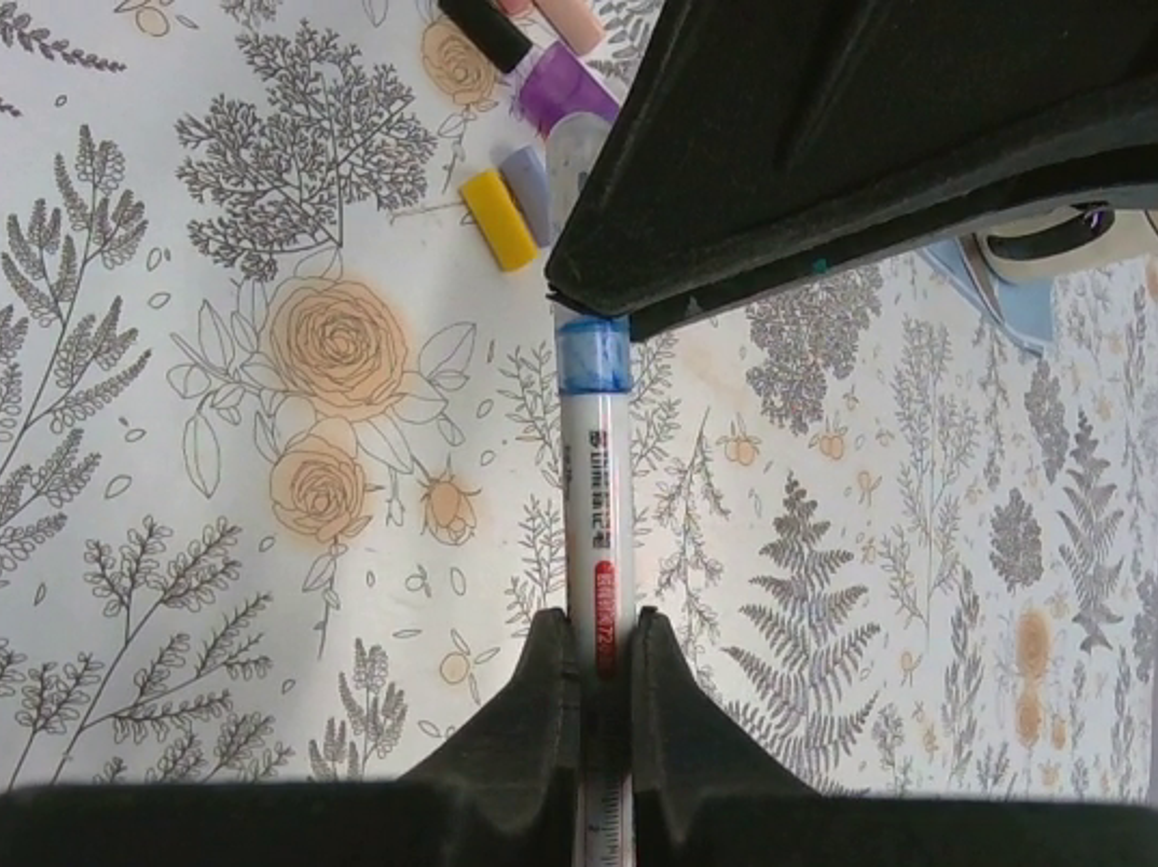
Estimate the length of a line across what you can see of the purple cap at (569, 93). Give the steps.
True size ≈ 2.5 cm
Opposite edges: (537, 123), (590, 75)
Apparent size = √((590 − 537)² + (123 − 75)²) = 72 px
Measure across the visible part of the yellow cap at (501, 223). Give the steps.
True size ≈ 3.0 cm
Opposite edges: (477, 178), (525, 267)
Apparent size = √((525 − 477)² + (267 − 178)²) = 101 px
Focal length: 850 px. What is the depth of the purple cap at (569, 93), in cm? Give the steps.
Distance = focal length × true size ÷ apparent size = 850 × 2.5 ÷ 72 = 29.5 cm
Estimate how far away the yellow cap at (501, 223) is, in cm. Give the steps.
Distance = focal length × true size ÷ apparent size = 850 × 3.0 ÷ 101 = 25.2 cm
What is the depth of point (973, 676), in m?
0.434
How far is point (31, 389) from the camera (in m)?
0.190
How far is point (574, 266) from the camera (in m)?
0.123
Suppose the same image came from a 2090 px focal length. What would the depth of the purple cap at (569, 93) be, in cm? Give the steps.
Distance = focal length × true size ÷ apparent size = 2090 × 2.5 ÷ 72 = 72.6 cm
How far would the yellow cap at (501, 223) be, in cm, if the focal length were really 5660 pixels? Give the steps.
Distance = focal length × true size ÷ apparent size = 5660 × 3.0 ÷ 101 = 168.1 cm
